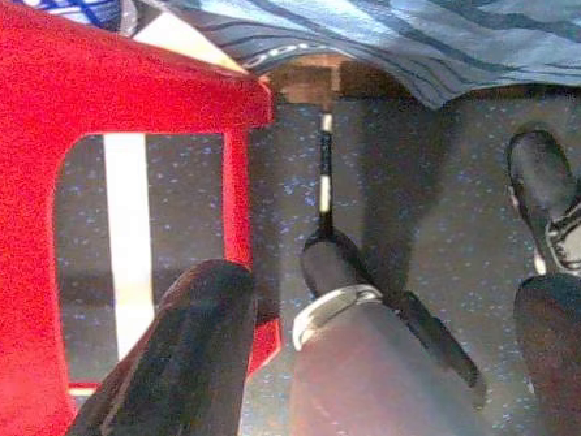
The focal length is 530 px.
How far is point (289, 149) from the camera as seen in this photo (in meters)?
0.653

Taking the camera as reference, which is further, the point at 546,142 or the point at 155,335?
the point at 546,142

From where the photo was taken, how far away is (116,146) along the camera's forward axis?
651 mm

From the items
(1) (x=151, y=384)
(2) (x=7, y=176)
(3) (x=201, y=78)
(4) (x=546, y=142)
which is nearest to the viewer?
(1) (x=151, y=384)

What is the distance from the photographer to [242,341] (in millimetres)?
88

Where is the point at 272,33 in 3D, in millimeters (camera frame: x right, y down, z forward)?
(-15, -162, 471)

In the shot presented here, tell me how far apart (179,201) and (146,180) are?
0.046 metres

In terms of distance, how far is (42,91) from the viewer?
26.0 centimetres

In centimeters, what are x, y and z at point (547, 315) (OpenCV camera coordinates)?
(4.4, 1.7, 8.6)

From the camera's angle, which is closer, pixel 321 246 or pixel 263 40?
pixel 263 40

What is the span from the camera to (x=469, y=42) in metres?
0.338

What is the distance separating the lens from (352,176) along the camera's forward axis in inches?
25.62

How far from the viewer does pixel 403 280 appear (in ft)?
2.161

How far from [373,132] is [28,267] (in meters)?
0.464

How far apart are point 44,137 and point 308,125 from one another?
417mm

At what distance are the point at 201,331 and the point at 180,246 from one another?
59.8 centimetres

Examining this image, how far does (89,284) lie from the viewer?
0.678 metres
